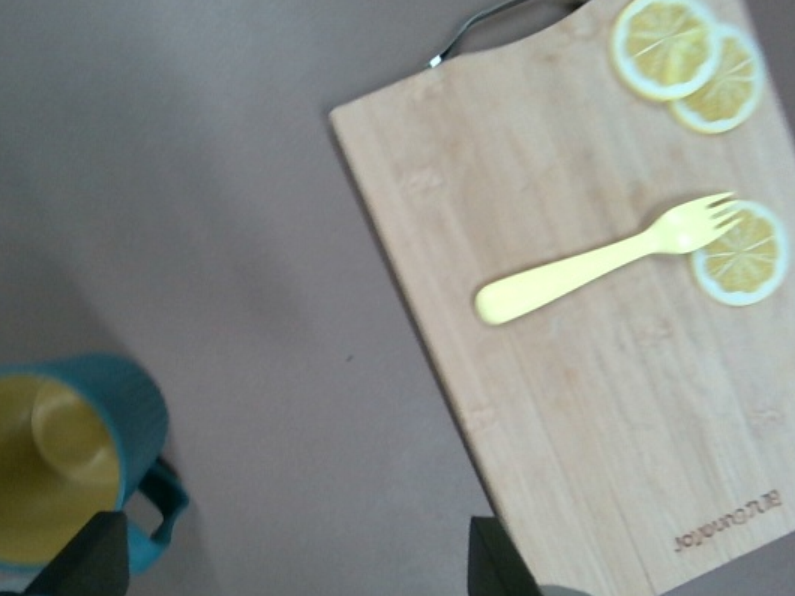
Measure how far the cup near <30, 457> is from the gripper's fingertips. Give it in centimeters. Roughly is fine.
Around 21 centimetres
